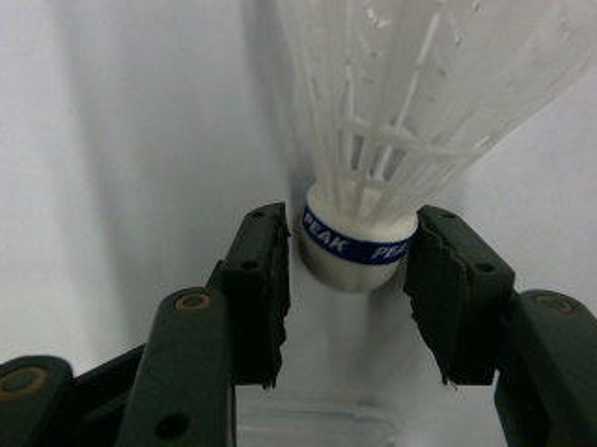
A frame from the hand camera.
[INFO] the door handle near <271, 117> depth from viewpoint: no door handle visible
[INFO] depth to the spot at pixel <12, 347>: 14 centimetres
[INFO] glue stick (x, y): not in frame
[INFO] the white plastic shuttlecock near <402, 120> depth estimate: 7 centimetres
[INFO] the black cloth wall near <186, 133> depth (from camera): not in frame
